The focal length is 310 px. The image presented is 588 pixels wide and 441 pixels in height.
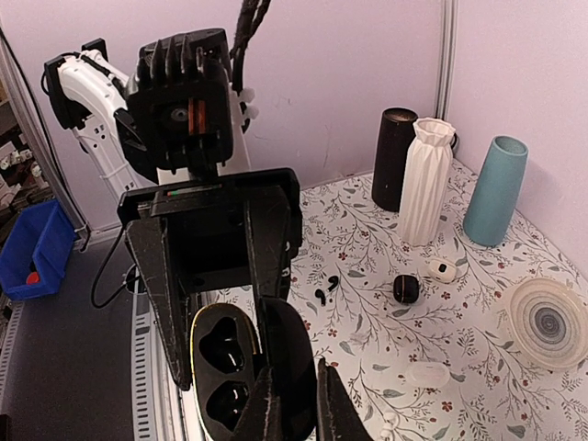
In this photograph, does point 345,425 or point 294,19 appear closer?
point 345,425

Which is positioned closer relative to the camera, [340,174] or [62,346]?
[62,346]

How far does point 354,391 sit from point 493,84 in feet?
2.317

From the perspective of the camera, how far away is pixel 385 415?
13.96 inches

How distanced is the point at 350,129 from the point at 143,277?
731mm

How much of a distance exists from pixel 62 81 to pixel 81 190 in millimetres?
420

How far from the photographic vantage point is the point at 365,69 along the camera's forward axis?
0.682 meters

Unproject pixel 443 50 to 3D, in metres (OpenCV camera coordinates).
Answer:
(0.392, -0.446, 0.684)

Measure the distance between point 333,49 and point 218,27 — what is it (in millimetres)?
258

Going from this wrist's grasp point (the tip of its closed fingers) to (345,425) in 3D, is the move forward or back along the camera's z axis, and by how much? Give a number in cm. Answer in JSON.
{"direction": "back", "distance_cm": 3.2}

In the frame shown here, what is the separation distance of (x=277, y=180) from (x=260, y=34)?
1.778ft

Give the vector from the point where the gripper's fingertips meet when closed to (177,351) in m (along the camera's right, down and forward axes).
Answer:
(-0.048, 0.001, 0.018)

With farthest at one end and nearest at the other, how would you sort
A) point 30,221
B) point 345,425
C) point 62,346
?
point 30,221
point 62,346
point 345,425

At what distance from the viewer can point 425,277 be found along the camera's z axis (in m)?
0.527

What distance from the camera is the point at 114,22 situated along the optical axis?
0.457 metres

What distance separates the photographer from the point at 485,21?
1.750 feet

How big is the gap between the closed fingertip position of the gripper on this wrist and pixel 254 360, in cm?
1.7

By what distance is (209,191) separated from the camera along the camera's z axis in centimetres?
15.5

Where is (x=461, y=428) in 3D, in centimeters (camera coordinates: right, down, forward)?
(22.8, 28.7, 32.1)

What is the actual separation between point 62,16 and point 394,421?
0.892 metres

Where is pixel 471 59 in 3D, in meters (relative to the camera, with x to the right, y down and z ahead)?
(0.440, -0.398, 0.627)

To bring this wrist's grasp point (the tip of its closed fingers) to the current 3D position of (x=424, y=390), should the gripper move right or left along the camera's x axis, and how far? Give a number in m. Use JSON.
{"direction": "right", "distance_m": 0.182}

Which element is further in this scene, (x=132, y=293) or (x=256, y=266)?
(x=132, y=293)

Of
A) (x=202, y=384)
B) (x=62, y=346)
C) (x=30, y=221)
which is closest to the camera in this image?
(x=202, y=384)

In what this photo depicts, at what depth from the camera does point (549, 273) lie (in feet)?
1.585

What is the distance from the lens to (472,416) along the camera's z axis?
1.082ft

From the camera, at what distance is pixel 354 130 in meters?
0.780
